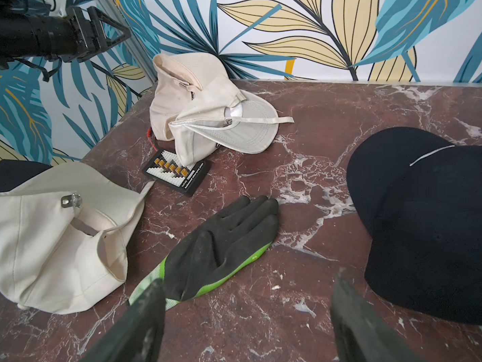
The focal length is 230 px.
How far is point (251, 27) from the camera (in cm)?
52.9
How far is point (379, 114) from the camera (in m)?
0.403
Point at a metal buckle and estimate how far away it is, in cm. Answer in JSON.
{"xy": [70, 200], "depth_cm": 35.2}
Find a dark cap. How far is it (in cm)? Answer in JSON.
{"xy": [468, 233], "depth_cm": 17.6}
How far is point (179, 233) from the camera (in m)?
0.386
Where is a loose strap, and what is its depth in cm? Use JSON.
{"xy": [261, 120], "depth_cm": 46.2}
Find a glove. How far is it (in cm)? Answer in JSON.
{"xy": [219, 244], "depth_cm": 33.6}
